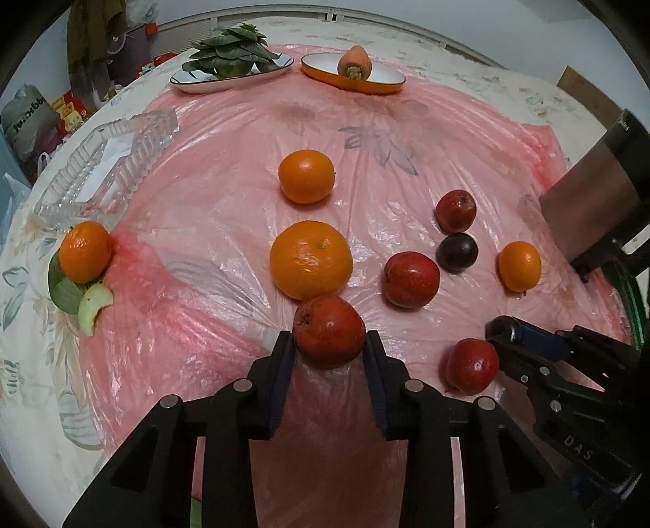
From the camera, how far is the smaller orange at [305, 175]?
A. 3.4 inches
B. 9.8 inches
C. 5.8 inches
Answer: C
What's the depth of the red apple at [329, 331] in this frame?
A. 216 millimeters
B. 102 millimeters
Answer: B
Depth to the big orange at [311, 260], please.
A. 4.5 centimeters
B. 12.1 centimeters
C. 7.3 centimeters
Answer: B
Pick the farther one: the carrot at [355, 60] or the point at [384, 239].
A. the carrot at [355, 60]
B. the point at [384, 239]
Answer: A
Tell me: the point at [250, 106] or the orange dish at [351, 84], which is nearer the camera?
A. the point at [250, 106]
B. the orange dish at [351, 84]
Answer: A
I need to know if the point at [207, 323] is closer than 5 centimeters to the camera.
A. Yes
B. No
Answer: B
